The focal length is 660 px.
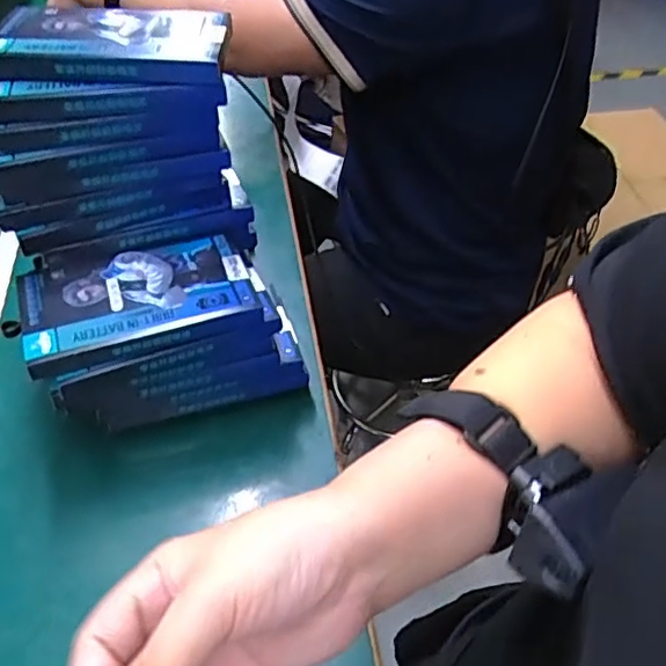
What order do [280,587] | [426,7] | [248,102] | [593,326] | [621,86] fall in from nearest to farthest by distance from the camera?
1. [280,587]
2. [593,326]
3. [426,7]
4. [248,102]
5. [621,86]

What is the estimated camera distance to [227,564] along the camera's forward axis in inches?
9.54

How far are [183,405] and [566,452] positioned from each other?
33.3 centimetres

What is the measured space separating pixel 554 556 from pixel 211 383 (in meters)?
0.33

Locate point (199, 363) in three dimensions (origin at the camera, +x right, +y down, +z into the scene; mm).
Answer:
(-102, 23, 507)

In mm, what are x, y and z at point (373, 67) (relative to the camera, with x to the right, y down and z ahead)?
(44, -291, 730)

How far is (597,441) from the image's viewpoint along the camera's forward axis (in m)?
0.31

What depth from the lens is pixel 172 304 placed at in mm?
483

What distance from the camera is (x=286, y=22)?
0.71 m

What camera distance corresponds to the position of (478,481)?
0.28 m

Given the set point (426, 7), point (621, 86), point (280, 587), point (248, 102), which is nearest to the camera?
point (280, 587)

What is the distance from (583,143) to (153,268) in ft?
2.36

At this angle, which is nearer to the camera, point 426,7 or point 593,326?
point 593,326

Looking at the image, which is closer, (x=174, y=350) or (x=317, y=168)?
(x=174, y=350)

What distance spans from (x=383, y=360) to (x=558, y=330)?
2.304ft

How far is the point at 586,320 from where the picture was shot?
1.043ft

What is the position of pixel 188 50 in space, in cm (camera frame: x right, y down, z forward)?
(-10.8, -21.0, 49.0)

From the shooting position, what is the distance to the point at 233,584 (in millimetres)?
235

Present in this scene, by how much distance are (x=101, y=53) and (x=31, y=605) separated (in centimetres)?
38.1

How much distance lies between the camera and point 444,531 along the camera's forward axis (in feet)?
0.91

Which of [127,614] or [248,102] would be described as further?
[248,102]

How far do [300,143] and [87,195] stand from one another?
769 mm

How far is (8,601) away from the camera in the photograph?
0.45m
